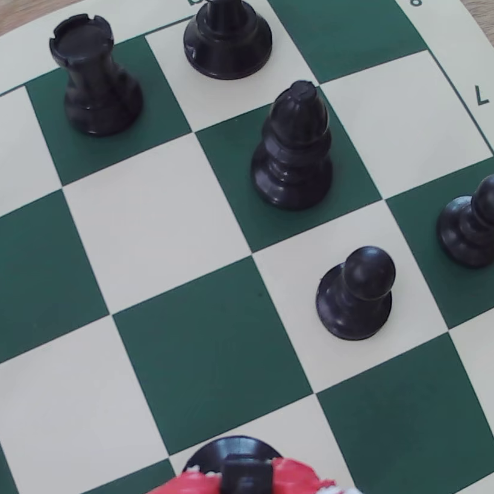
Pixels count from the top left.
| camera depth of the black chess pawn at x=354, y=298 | 16.7 cm. |
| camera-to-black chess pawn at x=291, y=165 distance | 16.5 cm. |
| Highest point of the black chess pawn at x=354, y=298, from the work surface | 3.1 cm. |
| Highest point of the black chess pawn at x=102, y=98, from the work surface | 3.5 cm. |
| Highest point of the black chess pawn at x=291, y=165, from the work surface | 4.3 cm. |
